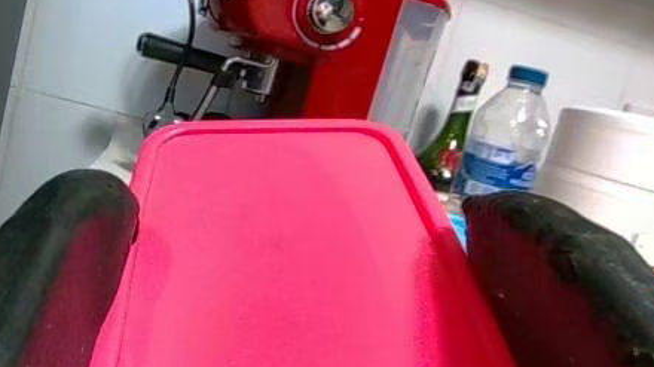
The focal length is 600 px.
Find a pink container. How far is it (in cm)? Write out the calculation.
Pixel: (299, 357)
Edges: (109, 317), (489, 317)
Span in the image = 489 - 109 = 380 px
Real span ≈ 5.6 cm
Distance = focal length · real span / span in the image = 600 · 5.6 / 380 = 8.8 cm
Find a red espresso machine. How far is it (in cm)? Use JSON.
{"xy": [335, 42], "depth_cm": 59.6}
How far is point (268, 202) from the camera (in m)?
0.117
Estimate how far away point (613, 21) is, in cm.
83.8
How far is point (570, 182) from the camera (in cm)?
61.6
